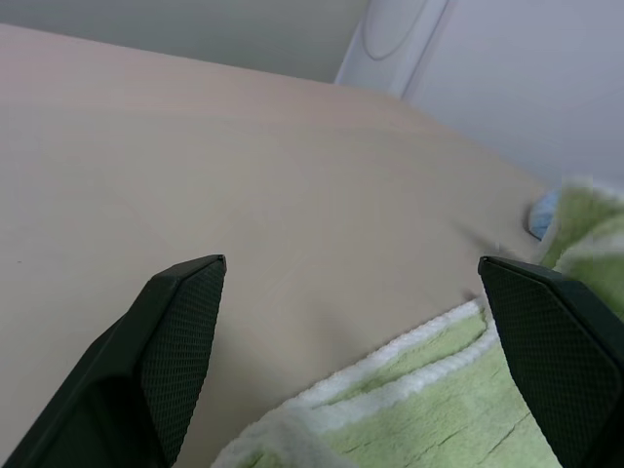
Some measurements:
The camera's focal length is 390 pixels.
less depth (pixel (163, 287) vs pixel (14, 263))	pixel (163, 287)
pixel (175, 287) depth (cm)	7
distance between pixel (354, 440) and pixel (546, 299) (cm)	10
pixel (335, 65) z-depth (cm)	89
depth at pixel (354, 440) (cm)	14
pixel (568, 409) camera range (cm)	7
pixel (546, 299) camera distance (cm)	7
